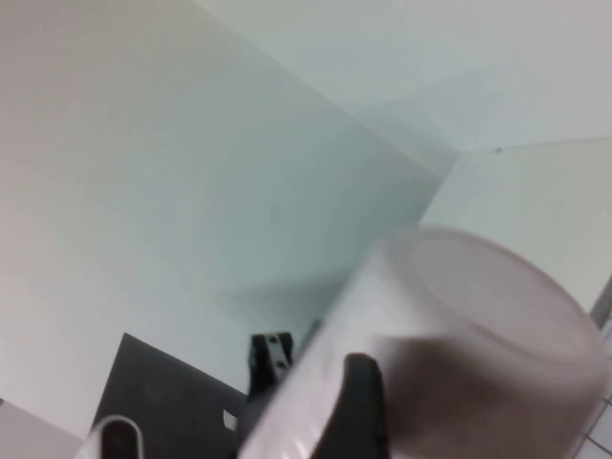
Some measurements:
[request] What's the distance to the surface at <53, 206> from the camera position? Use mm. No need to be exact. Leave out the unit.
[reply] 1066
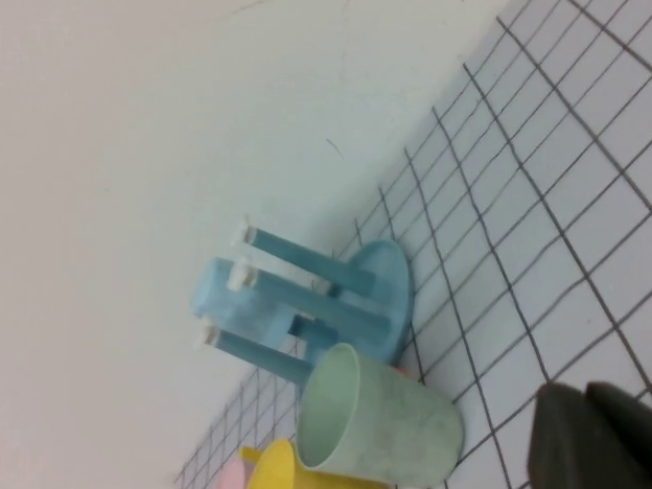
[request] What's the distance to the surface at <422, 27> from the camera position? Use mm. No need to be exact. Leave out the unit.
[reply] 546
